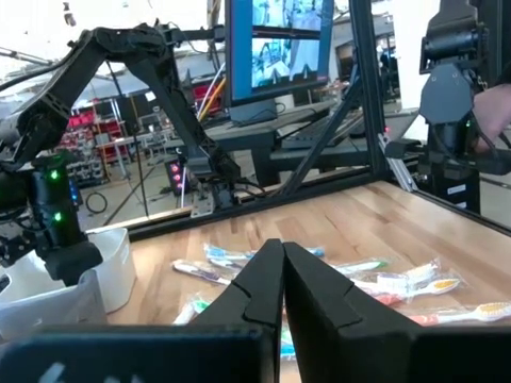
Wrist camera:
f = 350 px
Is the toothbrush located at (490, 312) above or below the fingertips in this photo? The toothbrush located at (490, 312) appears below the fingertips in the photo.
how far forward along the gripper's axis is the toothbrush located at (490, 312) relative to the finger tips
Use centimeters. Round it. Something like 17 cm.
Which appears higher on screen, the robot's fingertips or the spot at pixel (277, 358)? The robot's fingertips are higher in the shot.
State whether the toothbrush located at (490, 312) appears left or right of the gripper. I'd say right.
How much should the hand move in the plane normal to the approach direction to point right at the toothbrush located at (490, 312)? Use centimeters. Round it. Go 21 cm to the right and 16 cm down.
